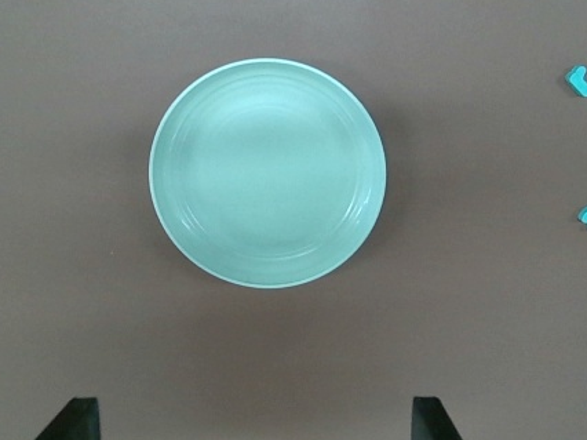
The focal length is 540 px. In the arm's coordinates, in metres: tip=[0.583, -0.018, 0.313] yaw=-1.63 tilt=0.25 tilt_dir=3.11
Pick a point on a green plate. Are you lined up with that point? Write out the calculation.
Green plate: at (266, 163)
Going straight down, the gripper lands at: (274, 159)
Error right in the image: about -0.007 m
Error up in the image: about -0.003 m
Image right, in the arm's axes = (cos(yaw), sin(yaw)) = (cos(-1.63), sin(-1.63)) = (-0.059, -0.998)
Image up, in the arm's axes = (-sin(yaw), cos(yaw)) = (0.998, -0.059)
Move = error right * image right + error up * image up = -0.007 * (-0.059, -0.998) + (-0.003) * (0.998, -0.059) = (-0.003, 0.007) m
Target = tip + move = (0.583, -0.018) + (-0.003, 0.007) = (0.580, -0.011) m
Length of the move = sqrt((-0.003)^2 + 0.007^2) = 0.008 m
Lined up (within 0.02 m)? 0.008 < 0.02, so yes
